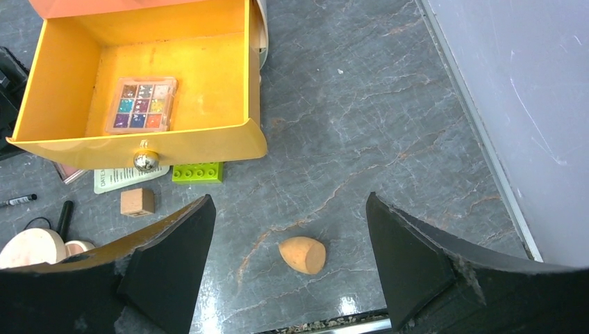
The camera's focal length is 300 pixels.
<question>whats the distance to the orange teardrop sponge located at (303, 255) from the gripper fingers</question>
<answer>roughly 20.1 cm</answer>
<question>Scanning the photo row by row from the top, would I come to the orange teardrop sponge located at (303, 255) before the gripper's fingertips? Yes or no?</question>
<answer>No.</answer>
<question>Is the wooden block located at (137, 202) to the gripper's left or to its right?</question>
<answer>Looks like left.</answer>
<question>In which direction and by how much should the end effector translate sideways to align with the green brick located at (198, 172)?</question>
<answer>Probably 12.4 cm left.</answer>
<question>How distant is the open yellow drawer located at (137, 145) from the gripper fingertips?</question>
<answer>It's 19.5 cm.</answer>
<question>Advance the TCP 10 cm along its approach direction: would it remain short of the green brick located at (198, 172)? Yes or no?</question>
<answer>Yes.</answer>
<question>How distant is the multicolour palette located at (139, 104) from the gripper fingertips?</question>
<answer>My estimate: 27.7 cm.</answer>
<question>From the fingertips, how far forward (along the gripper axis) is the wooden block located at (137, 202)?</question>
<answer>12.7 cm.</answer>
